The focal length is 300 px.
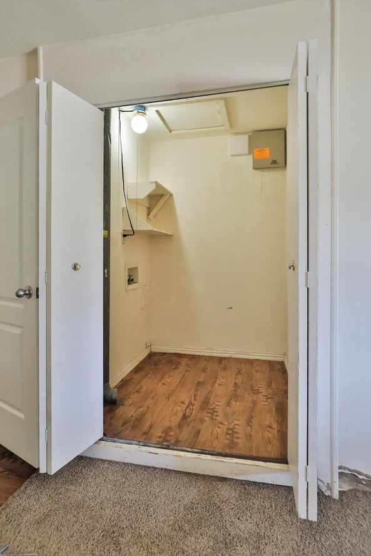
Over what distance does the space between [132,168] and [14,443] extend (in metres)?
2.40

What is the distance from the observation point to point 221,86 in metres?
1.61

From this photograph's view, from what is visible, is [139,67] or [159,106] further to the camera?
[159,106]

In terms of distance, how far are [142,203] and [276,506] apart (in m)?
2.76

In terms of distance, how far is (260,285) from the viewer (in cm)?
333

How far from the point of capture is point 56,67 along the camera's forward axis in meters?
1.80

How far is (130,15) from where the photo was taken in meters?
1.57

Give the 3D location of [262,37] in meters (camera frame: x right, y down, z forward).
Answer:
(0.39, -1.22, 1.51)

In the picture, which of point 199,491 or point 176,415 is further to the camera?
point 176,415

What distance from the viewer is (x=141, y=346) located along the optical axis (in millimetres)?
3341

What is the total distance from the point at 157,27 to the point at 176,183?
1.85 meters

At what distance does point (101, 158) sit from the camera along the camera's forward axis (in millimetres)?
1752

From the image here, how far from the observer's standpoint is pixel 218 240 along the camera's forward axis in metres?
3.42

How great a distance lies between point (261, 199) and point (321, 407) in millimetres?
2321

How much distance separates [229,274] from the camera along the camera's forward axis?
3.41 meters

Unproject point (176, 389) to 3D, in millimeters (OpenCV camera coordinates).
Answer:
(-74, 946, 2597)

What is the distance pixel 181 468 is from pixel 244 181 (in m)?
2.75

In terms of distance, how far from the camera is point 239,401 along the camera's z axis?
7.87 feet

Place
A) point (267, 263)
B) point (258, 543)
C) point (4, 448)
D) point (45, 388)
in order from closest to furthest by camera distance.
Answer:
point (258, 543), point (45, 388), point (4, 448), point (267, 263)

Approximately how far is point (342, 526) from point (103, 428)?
1.34m

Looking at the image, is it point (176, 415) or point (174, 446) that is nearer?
point (174, 446)

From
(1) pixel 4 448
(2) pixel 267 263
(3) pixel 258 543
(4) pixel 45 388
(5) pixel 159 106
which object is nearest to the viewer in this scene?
(3) pixel 258 543

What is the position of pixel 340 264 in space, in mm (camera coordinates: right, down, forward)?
(755, -67, 1481)
